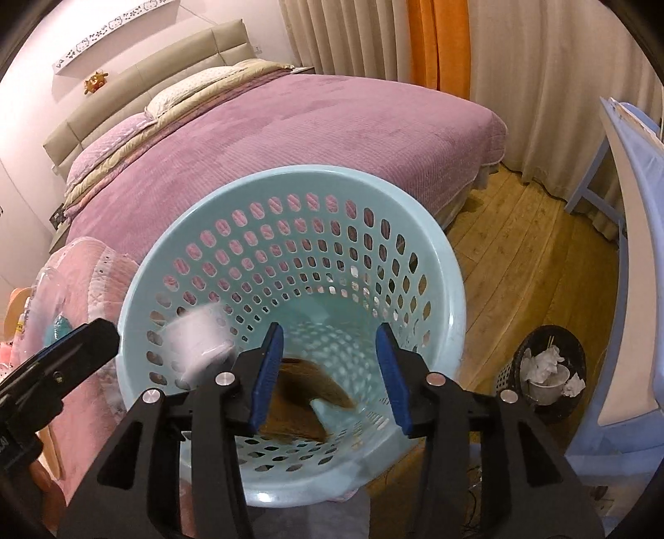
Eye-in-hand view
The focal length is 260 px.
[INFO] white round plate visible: false
[INFO] estimated depth of the purple bed at pixel (315, 136): 24.9 inches
[INFO] depth reading for the spot at pixel (169, 263): 8.5 inches
